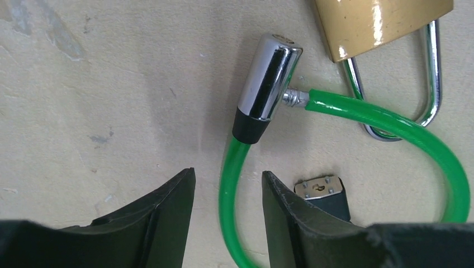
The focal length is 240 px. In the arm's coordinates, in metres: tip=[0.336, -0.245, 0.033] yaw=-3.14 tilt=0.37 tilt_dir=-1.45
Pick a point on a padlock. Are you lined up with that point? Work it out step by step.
Padlock: pixel (363, 23)
Going straight down, the gripper lands at: (229, 165)
Offset right in the picture ≈ 0.064 m
Offset up in the picture ≈ 0.086 m
Picture right, in the arm's axes = (cos(yaw), sin(yaw)) = (cos(-3.14), sin(-3.14)) = (-1.000, -0.002)
Picture up, in the arm's axes = (-sin(yaw), cos(yaw)) = (0.002, -1.000)
Move = offset right × picture right + offset up × picture up = 0.064 × (-1.000, -0.002) + 0.086 × (0.002, -1.000) = (-0.064, -0.086) m
Target = tip + move = (0.336, -0.245) + (-0.064, -0.086) = (0.272, -0.331) m
Length of the move = √((-0.064)² + (-0.086)²) = 0.107 m
Lined up (within 0.02 m)? 0.107 ≥ 0.02, so no
